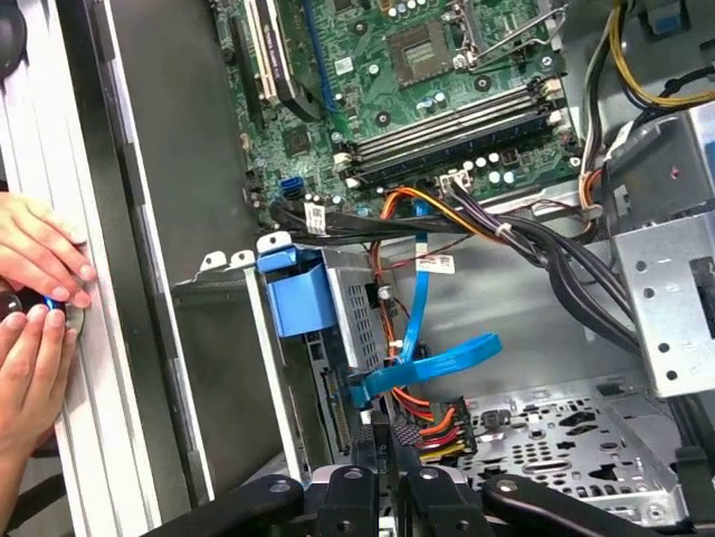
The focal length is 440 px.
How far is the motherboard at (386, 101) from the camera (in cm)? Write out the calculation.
Physical size ≈ 25.0 cm
Opposite edges: (236, 114), (561, 86)
Size in the image = √((561 − 236)² + (114 − 86)²) = 326 px
Depth = focal length × physical size ÷ size in the image = 440 × 25.0 ÷ 326 = 33.7 cm
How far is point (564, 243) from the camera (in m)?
0.24
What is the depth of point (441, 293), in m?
0.34
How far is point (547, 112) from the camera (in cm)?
28.6
